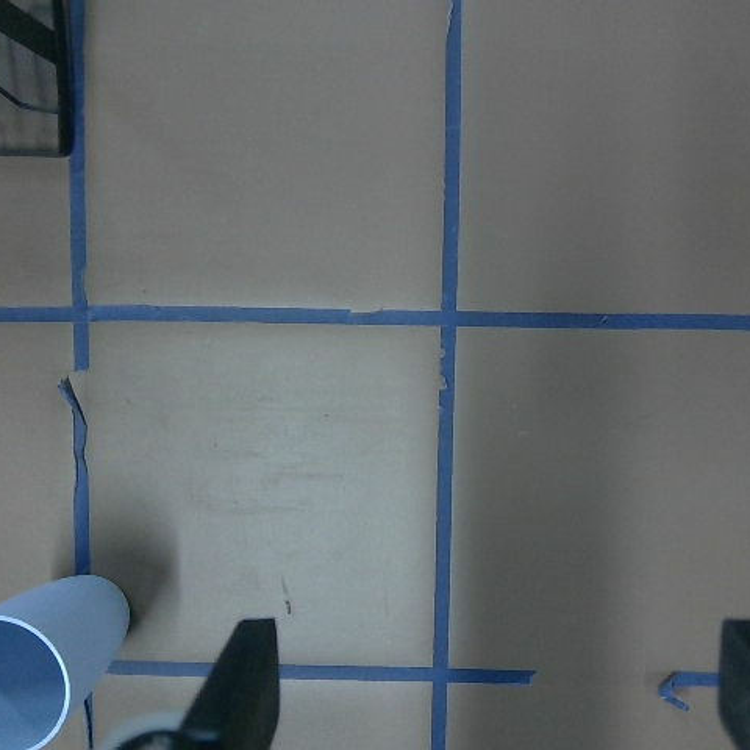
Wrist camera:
* **the cup seen at x=14, y=667 side relative to gripper (left/right):** Left.
* **the cup seen at x=14, y=667 axial distance ahead of gripper:** 26.4 cm.
* **Image up/down needed from the gripper axis for the cup seen at x=14, y=667:** Down.
